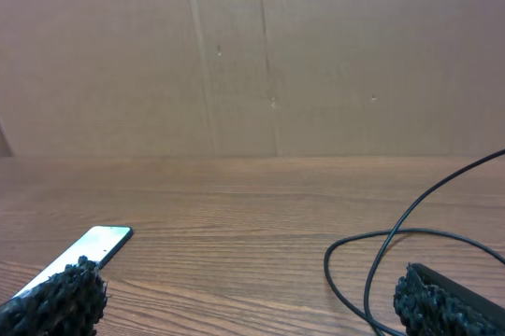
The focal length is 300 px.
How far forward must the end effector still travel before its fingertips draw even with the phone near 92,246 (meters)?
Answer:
0.266 m
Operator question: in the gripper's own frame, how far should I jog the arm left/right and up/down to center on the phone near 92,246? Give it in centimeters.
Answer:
left: 23.5 cm and down: 20.9 cm
